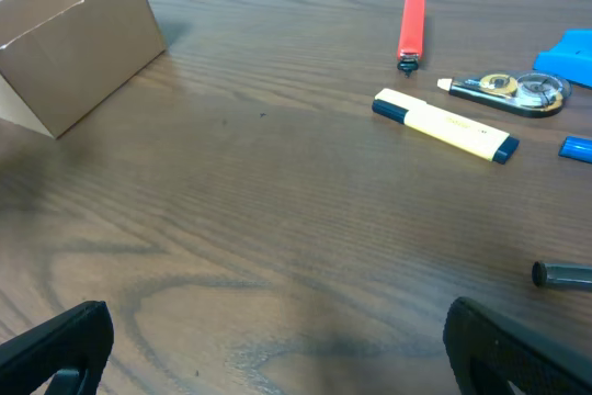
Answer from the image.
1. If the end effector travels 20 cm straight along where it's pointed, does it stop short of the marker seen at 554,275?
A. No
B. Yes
A. No
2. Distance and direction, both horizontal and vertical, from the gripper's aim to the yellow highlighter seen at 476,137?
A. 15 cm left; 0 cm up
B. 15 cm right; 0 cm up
B. 15 cm right; 0 cm up
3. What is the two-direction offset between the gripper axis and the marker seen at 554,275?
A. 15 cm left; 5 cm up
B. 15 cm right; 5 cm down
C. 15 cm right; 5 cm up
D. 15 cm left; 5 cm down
B. 15 cm right; 5 cm down
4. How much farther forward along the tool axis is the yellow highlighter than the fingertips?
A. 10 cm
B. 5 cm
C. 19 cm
C. 19 cm
